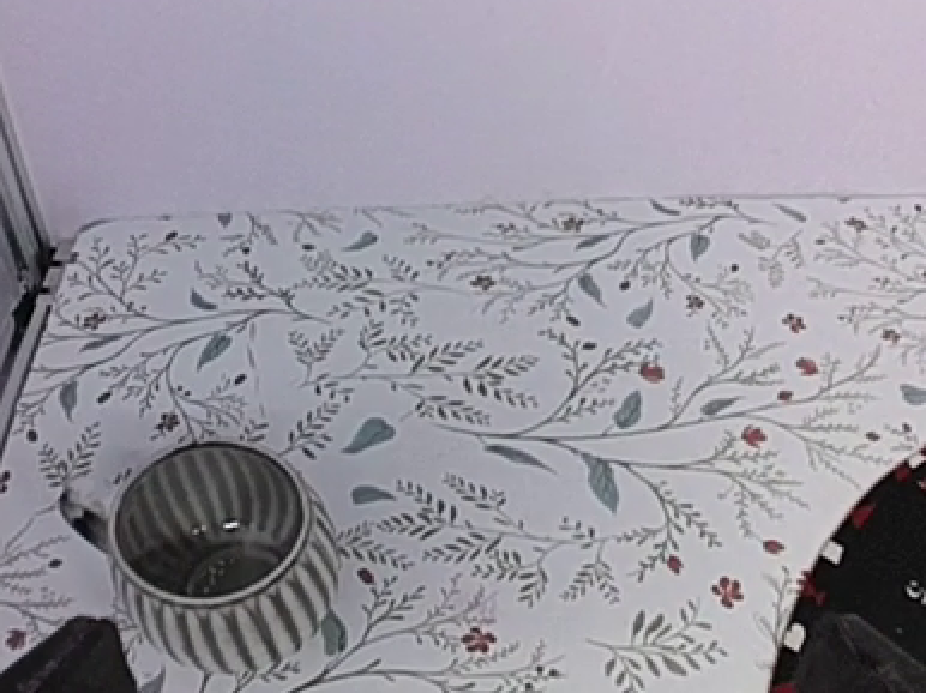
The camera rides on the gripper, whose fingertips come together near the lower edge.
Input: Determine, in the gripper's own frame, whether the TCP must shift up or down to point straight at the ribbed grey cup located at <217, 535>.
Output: down
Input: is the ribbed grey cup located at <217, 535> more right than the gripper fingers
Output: no
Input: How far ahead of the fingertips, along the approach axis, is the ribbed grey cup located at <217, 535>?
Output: 20.3 centimeters
